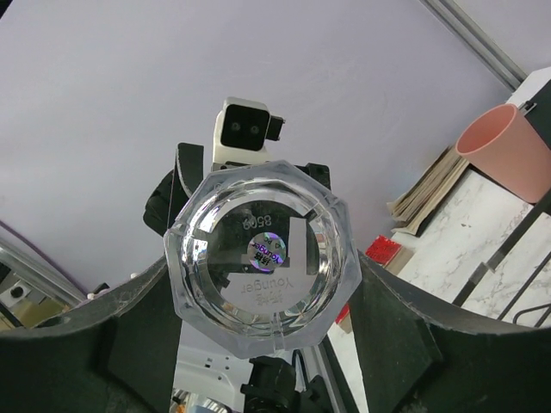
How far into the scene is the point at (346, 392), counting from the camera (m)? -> 0.545
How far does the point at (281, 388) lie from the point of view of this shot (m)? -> 0.487
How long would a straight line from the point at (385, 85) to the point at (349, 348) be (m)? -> 0.559
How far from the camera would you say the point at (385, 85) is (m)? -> 0.746
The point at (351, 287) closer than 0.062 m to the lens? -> no
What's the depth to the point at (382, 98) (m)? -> 0.751
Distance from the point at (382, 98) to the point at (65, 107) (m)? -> 0.686
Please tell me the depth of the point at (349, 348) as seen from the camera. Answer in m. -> 0.615
